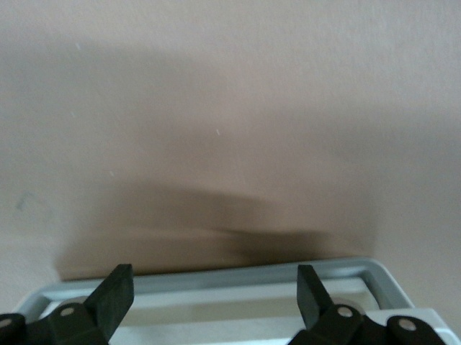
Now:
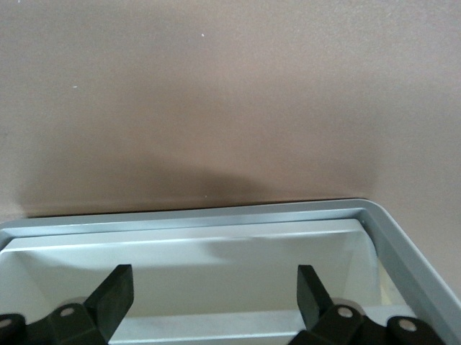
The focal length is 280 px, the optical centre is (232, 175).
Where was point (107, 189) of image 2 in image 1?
[134, 254]
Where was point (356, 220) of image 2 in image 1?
[360, 279]
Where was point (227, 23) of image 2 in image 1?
[236, 121]
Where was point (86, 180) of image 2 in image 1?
[115, 246]
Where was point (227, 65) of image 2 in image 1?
[237, 152]
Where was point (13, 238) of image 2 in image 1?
[51, 301]
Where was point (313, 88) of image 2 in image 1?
[312, 167]
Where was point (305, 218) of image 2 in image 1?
hidden
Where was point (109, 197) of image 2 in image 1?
[135, 260]
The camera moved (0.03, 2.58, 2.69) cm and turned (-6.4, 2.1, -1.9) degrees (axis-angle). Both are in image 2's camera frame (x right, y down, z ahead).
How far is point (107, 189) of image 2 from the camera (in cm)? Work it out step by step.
Same point in image 1: (134, 254)
Lens distortion: small
Without the rotation = (134, 254) rotated by (6.4, -2.1, 1.9) degrees = (123, 219)
Disparity in y = 219 - 189 = 30 px
Pixels from centre = 219 - 175 = 44 px
Depth = (focal length * move down - pixels from centre * move ahead) / disparity = (280 * 2.58 - 44 * 2.69) / 30 = (722.4 - 118.36) / 30 = 604.04 / 30 = 20.1 cm
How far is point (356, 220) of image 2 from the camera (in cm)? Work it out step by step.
Same point in image 1: (360, 279)
Lens distortion: small
Without the rotation = (360, 279) rotated by (6.4, -2.1, 1.9) degrees = (341, 247)
Disparity in y = 247 - 220 = 27 px
Pixels from centre = 247 - 175 = 72 px
Depth = (focal length * move down - pixels from centre * move ahead) / disparity = (280 * 2.58 - 72 * 2.69) / 27 = (722.4 - 193.68) / 27 = 528.72 / 27 = 19.6 cm
